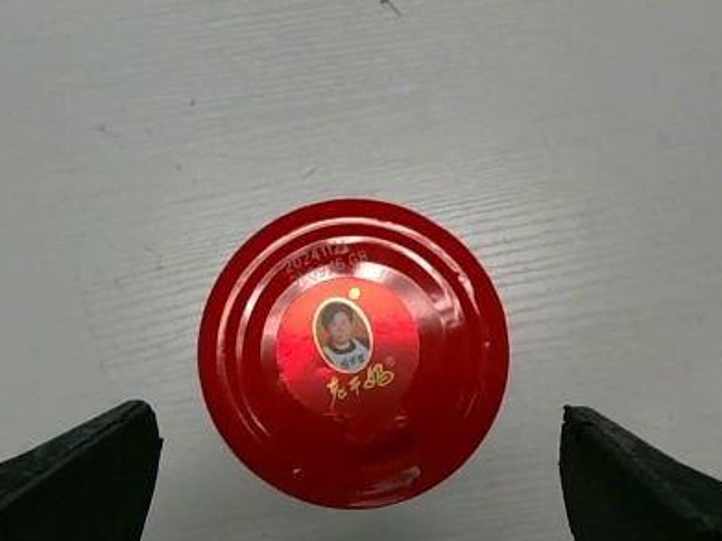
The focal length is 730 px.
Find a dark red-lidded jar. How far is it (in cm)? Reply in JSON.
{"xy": [355, 342], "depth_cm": 15.0}
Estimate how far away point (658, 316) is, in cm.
29.0
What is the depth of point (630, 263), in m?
0.291
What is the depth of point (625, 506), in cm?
10.8
